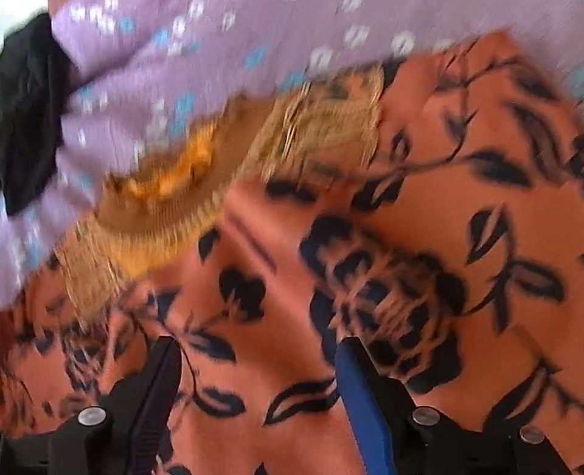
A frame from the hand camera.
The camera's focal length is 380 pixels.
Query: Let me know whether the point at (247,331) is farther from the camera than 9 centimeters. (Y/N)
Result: Y
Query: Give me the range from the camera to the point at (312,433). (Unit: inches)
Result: 4.9 inches.
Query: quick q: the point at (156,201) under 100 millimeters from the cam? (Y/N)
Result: N
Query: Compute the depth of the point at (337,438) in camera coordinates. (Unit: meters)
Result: 0.121 meters from the camera.
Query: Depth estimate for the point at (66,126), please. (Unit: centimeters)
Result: The camera is 41.6 centimeters from the point at (66,126).
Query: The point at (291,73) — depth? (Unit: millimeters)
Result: Roughly 244 millimeters from the viewpoint.
